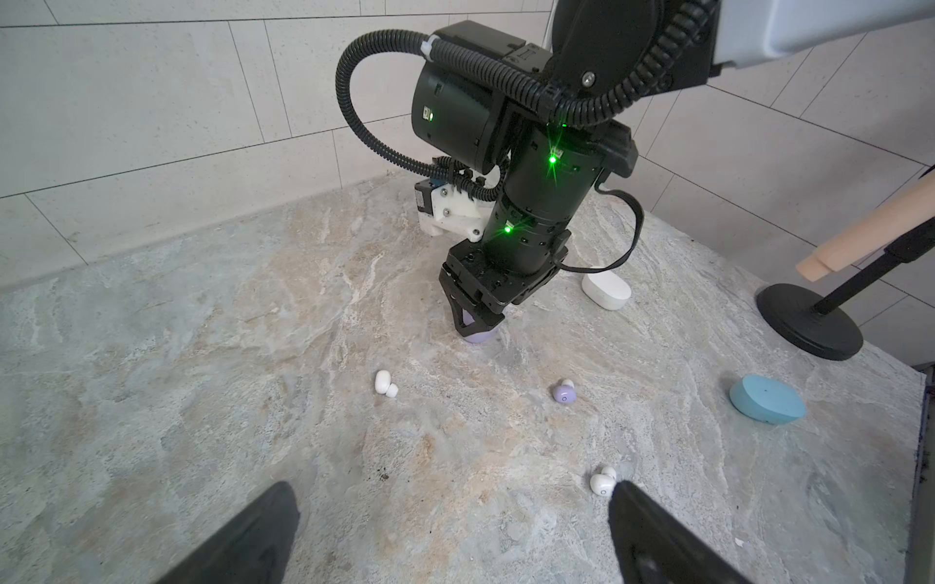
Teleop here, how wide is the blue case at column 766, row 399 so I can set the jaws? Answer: 4.5 cm
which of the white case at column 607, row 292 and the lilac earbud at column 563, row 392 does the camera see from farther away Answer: the white case
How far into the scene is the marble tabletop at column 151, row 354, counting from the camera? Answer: 31.7 cm
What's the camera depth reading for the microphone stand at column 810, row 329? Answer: 41.7 cm
